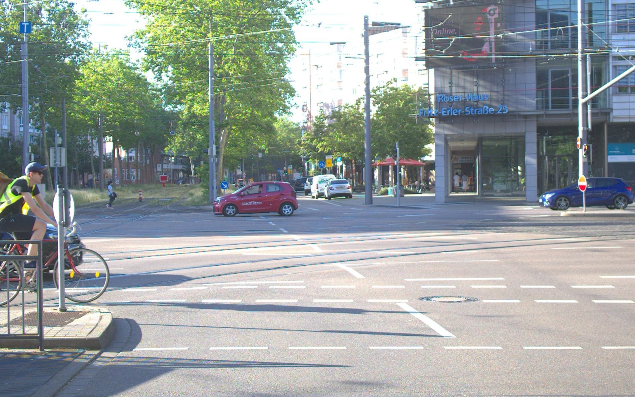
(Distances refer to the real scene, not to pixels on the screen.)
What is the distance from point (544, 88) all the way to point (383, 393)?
56.1 meters

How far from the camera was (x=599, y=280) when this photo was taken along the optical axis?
55.6 feet

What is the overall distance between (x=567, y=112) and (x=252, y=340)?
53.6 m

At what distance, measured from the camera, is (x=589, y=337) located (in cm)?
1118

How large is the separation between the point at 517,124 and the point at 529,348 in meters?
53.8

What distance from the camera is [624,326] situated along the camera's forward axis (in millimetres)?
11922

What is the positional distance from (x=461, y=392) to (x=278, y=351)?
2.39 m

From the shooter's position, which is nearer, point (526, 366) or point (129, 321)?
point (526, 366)

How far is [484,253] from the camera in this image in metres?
22.7

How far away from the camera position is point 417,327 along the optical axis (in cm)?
1188

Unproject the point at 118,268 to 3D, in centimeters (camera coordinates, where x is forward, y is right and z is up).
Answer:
(1994, -347, -130)

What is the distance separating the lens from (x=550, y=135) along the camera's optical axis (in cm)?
6773

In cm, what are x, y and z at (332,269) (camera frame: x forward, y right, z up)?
(1911, 29, -126)

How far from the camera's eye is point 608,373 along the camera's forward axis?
355 inches

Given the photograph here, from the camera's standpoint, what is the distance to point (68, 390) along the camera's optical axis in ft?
27.0

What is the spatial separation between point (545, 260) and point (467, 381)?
1214 centimetres

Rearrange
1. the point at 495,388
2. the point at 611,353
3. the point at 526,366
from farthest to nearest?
1. the point at 611,353
2. the point at 526,366
3. the point at 495,388

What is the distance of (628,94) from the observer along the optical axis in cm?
6010

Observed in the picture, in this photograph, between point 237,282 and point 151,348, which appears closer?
point 151,348

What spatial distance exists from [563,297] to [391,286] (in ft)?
8.26

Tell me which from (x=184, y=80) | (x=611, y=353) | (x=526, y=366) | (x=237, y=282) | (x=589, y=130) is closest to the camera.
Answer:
(x=526, y=366)

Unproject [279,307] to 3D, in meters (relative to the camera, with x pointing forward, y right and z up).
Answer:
(13.72, -0.44, -1.35)
